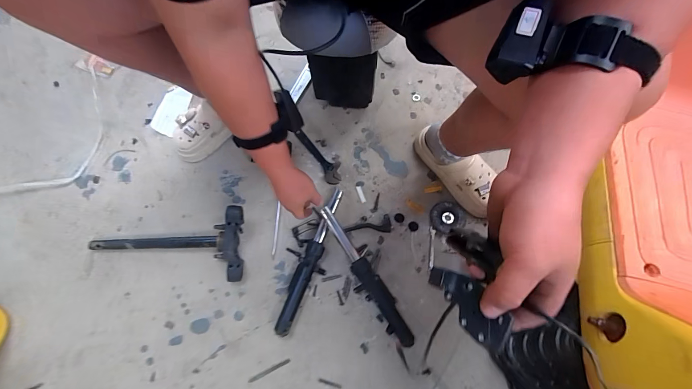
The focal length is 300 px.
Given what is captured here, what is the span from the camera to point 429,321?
670 millimetres

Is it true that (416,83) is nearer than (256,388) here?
No

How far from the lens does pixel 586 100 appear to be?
9.05 inches

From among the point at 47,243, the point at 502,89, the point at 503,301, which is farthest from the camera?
the point at 47,243

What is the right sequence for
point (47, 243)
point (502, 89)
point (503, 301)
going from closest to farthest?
point (503, 301) → point (502, 89) → point (47, 243)

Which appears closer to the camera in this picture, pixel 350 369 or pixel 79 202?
pixel 350 369

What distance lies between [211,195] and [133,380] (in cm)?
43.3

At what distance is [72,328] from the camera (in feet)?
2.18

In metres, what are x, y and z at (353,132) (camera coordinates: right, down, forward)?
(0.022, -0.171, 0.833)

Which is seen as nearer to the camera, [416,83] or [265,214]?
[265,214]

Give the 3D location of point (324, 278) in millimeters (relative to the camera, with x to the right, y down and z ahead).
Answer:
(-50, 200, 715)

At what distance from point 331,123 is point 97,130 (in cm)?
63.9

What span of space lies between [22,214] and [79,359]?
38.8 cm

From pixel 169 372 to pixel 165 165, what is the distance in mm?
497

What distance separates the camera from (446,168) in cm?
75.3

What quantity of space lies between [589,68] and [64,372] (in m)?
1.00

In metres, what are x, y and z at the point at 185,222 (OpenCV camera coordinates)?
(-0.400, 0.069, 0.748)

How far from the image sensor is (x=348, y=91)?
0.77 meters

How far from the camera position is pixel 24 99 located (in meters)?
0.89

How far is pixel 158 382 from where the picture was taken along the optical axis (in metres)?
0.64

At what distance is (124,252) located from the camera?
0.71 m

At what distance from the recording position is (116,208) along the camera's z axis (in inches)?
29.94

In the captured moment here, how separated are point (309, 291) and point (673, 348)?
23.26 inches
